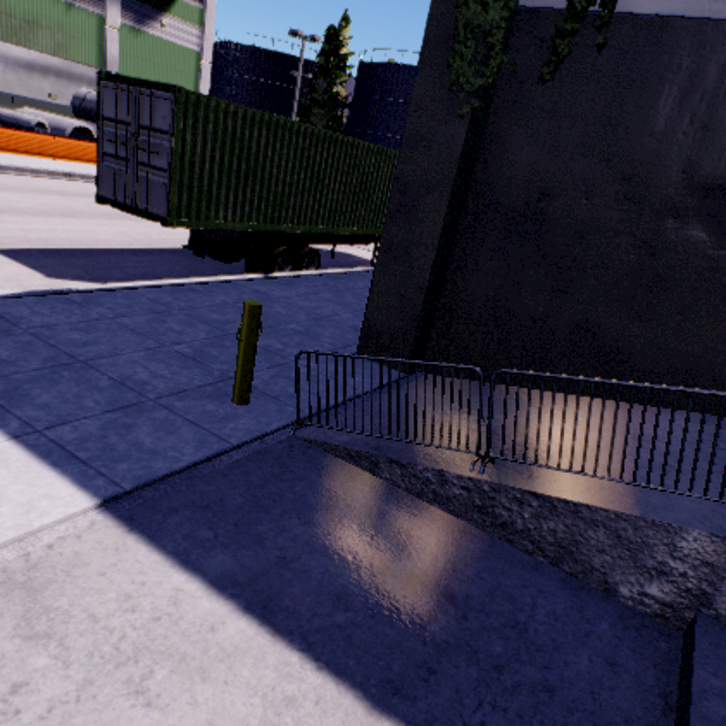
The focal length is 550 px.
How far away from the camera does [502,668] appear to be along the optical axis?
350 centimetres

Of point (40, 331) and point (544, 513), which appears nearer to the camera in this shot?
point (544, 513)

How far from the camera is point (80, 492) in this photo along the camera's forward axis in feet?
14.0

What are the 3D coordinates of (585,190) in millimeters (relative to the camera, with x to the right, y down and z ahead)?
(2844, -2165, 7346)

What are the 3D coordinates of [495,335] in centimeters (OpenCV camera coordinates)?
(196, -37, 826)

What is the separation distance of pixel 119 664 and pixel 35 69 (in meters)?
41.1

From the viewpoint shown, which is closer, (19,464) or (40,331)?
(19,464)

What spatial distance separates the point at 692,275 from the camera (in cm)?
686

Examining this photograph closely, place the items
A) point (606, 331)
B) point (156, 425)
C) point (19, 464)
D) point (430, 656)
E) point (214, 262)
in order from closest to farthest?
point (430, 656), point (19, 464), point (156, 425), point (606, 331), point (214, 262)

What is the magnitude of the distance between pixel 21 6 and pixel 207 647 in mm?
41246

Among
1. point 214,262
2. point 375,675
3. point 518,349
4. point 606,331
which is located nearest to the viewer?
point 375,675

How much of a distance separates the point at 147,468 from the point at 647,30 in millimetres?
7268

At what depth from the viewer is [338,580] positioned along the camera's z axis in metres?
3.98

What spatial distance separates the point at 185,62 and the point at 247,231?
36.4 m

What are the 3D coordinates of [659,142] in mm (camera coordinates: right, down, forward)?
(3505, -2569, 6851)

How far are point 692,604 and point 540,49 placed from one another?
21.8ft

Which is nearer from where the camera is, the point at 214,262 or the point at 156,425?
the point at 156,425

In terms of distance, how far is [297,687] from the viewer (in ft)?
10.0

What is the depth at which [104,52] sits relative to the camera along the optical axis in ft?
124

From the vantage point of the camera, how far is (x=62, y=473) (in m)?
4.45

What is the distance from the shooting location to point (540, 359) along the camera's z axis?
797cm

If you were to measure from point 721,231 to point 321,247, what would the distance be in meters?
15.7

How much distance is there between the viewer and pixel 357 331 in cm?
1029
